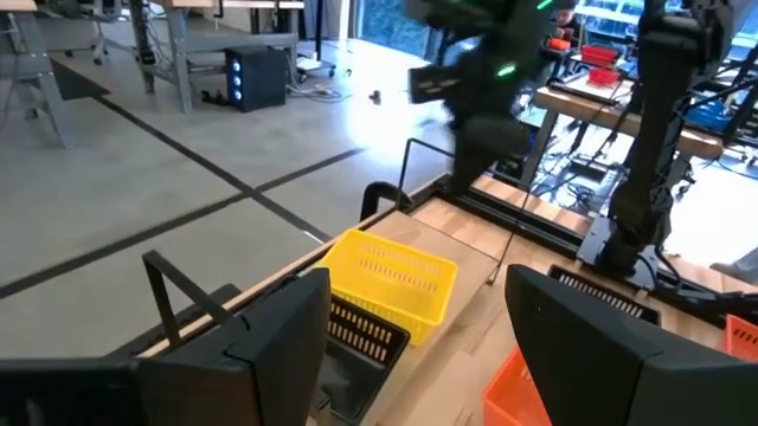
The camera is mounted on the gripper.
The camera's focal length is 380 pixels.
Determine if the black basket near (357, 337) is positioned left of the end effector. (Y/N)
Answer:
Y.
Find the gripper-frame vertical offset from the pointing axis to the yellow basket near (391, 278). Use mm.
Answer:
down 194
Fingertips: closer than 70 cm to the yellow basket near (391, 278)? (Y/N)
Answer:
Y.
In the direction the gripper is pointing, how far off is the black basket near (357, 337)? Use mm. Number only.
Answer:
248
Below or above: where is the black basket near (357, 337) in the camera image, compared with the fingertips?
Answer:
Below.
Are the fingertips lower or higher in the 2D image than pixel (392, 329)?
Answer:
Higher.
